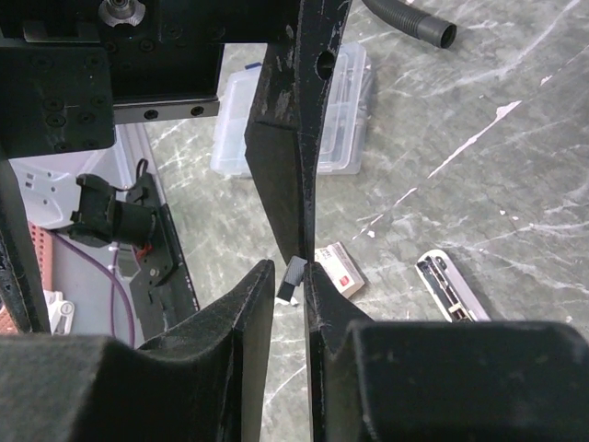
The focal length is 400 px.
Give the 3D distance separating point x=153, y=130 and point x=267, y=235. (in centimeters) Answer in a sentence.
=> They're about 35.9 cm apart.
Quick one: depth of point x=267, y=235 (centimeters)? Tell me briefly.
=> About 48.7 cm from the camera.
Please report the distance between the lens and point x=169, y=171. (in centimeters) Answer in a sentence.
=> The camera is 65.2 cm from point x=169, y=171.
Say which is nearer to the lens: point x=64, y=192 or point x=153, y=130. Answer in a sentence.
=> Point x=64, y=192 is the nearer one.
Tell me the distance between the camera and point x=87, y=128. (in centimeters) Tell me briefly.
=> Around 15.2 cm.
